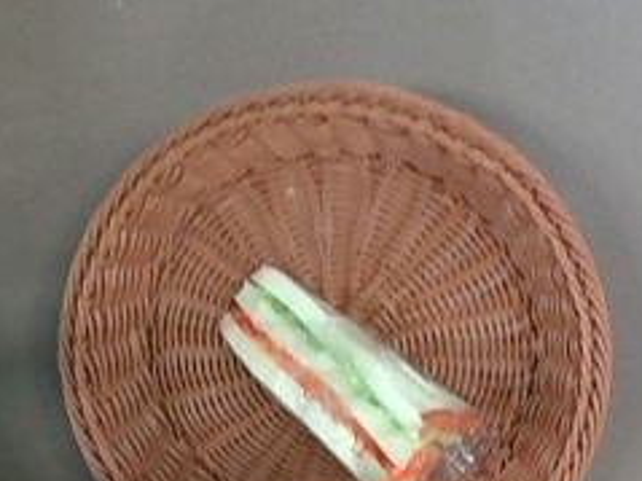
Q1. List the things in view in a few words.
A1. A wicker basket, a wrapped sandwich, a grey surface

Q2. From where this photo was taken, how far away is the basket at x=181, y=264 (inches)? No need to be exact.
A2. 23 inches.

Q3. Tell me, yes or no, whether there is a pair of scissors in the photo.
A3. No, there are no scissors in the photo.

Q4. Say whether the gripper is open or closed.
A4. The gripper isn't visible in the photo, so it's not possible to tell.

